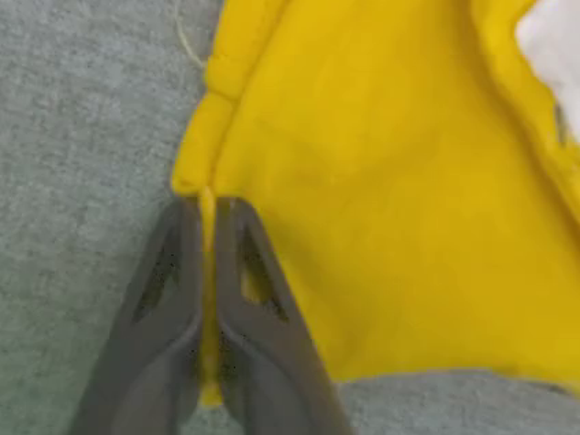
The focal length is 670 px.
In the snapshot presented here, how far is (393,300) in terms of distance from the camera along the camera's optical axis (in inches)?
4.03

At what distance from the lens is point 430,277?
0.103m

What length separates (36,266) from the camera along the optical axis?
0.300 ft

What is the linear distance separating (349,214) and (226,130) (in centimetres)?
2.2

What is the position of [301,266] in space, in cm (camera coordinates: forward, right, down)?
(10.3, 0.1, 0.7)

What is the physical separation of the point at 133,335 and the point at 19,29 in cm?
5.0

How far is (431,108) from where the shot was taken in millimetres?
108

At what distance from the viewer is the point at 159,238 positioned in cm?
9.2

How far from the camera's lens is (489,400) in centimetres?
10.9

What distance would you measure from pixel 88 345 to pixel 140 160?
0.091 ft

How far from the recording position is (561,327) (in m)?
0.104

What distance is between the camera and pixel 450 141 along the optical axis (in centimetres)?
10.7

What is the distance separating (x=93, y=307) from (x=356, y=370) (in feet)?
0.130

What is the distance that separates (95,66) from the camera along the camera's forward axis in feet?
0.315

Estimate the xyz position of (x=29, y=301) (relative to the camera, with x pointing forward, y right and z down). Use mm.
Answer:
(91, -37, 12)

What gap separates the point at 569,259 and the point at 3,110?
0.086m

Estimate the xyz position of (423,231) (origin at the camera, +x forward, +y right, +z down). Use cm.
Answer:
(10.4, 1.9, 0.2)

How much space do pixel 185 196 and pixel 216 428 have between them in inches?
1.34
